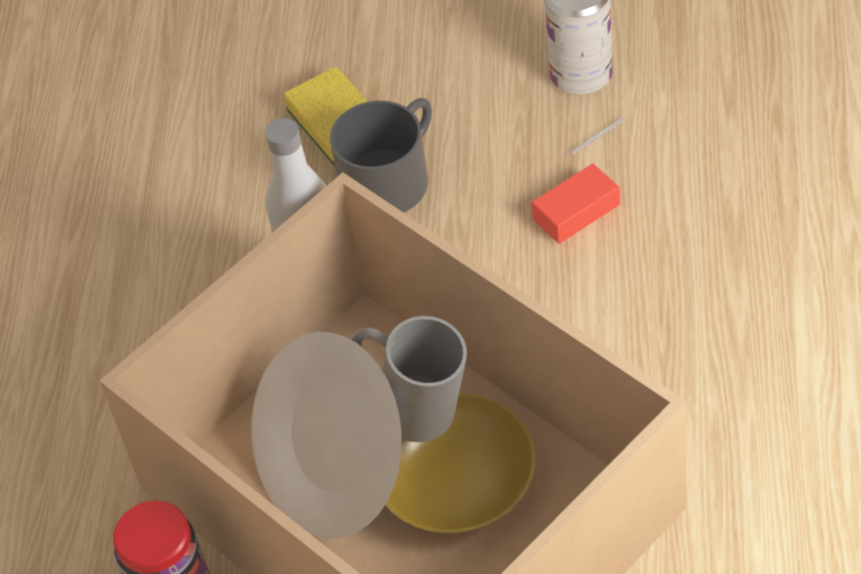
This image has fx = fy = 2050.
Find the distance between the spot at [155, 405] and the camera. Roughly is fine.
6ft
Does the plate located at [326, 435] appear closer to the camera than the spot at [98, 169] in this picture?
yes
Can you tell how far the spot at [165, 526] is from the camera? Roughly is fine.
6ft
How far is the jar located at [157, 541] away from the bowl located at [465, 470]? Roughly is fine.
1ft
Camera-wise, the jar located at [157, 541] or the block located at [576, 203], which is closer?
the jar
Camera-to-bowl located at [465, 470] range? Roughly is fine.
6ft
Need depth of the spot at [542, 396] from the camera. Roughly is fine.
6ft
